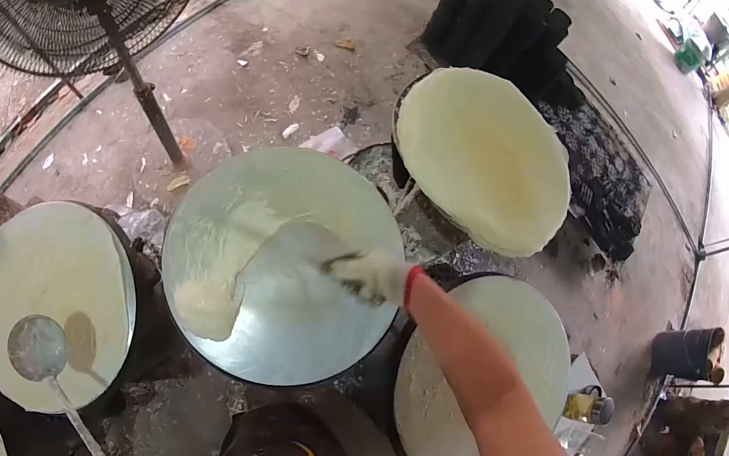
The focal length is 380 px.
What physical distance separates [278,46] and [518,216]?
60.19 inches

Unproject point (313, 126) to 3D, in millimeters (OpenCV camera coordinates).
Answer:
(-207, -442, 1598)

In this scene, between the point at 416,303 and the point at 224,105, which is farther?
the point at 224,105

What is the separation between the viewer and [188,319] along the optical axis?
0.516 metres

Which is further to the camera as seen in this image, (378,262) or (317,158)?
(317,158)

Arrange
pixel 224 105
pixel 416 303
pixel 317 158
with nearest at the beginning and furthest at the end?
1. pixel 416 303
2. pixel 317 158
3. pixel 224 105

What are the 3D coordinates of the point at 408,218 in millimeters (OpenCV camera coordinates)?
(114, -24, 973)

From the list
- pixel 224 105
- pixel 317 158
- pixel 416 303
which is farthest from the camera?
pixel 224 105

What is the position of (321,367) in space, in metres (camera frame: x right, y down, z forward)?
(-0.061, 0.215, 0.557)

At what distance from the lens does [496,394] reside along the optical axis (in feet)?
1.217

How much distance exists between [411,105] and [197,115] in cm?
114.8

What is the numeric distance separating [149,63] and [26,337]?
165.3 cm

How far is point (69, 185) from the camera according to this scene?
1.283m

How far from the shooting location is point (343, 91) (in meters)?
1.696

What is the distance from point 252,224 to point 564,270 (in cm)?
175.4

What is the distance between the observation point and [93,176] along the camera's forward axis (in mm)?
1325

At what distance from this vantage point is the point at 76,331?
47.5cm

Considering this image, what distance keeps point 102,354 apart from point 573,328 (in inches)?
78.55

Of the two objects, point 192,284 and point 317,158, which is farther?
point 317,158

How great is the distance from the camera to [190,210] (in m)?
0.574

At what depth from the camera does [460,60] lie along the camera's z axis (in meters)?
1.574

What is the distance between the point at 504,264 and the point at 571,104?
104.1 cm

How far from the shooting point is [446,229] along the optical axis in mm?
947
